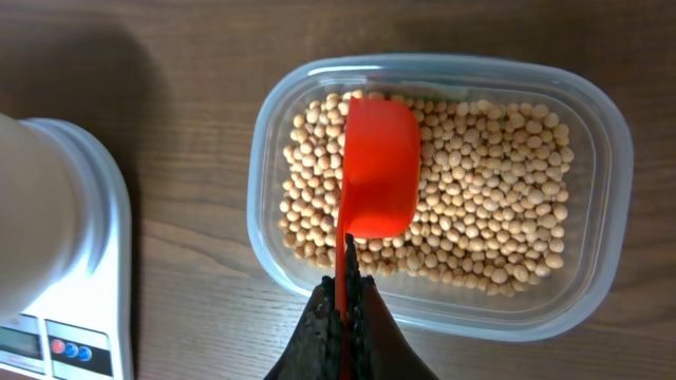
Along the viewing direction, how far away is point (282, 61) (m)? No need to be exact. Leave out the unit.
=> 0.24
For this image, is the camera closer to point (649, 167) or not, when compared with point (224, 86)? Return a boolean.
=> True
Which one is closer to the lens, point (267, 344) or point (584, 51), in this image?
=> point (584, 51)
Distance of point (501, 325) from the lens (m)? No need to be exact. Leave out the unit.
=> 0.15
